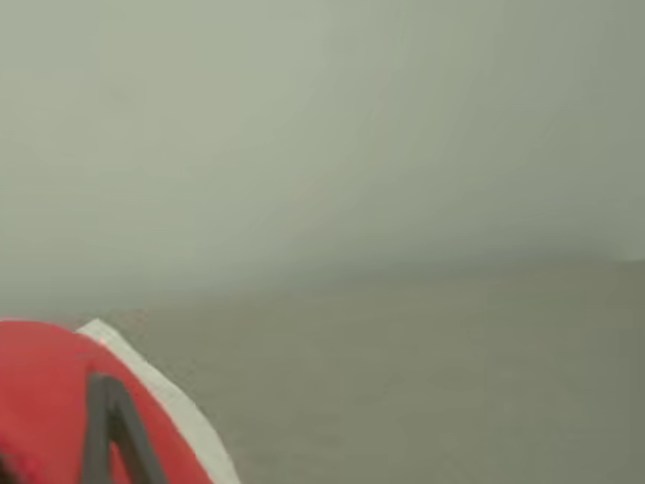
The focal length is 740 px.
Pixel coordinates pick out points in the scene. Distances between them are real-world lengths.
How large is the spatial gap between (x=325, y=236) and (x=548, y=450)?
0.29 m

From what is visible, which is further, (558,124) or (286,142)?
(558,124)

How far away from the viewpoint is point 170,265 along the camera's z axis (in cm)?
52.5

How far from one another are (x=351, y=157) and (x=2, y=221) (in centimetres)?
25.4

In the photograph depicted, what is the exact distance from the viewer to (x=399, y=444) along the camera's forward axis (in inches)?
11.89

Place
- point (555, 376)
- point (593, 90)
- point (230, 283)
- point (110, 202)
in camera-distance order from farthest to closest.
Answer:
point (593, 90)
point (230, 283)
point (110, 202)
point (555, 376)

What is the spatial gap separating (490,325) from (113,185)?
23.5 cm

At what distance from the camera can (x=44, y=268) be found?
463mm

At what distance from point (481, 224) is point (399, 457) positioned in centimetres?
42.8

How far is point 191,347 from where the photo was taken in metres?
0.31

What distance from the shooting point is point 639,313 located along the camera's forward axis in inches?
20.77

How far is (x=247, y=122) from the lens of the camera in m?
0.50

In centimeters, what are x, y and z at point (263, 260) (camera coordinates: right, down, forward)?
(-4.4, 1.3, 57.7)

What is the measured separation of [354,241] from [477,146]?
0.11 m

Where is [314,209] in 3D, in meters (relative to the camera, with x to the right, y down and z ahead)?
(-0.007, -0.024, 0.574)

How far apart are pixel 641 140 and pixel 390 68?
312 millimetres

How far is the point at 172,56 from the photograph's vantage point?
1.442ft

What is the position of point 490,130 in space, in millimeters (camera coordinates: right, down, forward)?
(120, -81, 632)

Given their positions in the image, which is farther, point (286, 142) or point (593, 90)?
point (593, 90)

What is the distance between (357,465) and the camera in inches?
11.00

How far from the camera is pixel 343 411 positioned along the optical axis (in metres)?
0.31

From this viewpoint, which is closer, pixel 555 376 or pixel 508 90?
pixel 555 376

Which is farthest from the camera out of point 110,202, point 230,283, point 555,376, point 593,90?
point 593,90
